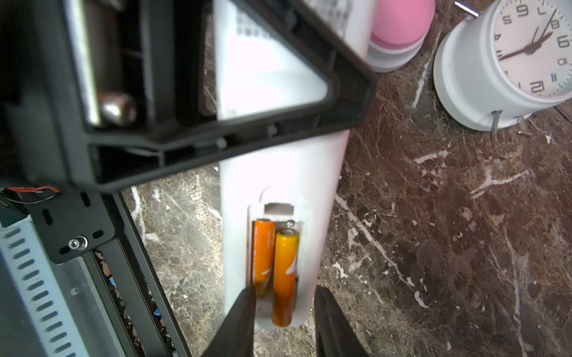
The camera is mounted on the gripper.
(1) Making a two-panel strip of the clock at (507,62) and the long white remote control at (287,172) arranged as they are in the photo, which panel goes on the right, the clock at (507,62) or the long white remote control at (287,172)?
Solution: the clock
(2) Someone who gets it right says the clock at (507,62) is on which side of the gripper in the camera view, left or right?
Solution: right
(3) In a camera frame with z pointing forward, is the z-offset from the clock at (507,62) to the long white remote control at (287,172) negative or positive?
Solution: negative
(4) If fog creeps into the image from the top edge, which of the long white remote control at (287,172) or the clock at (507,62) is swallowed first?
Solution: the clock
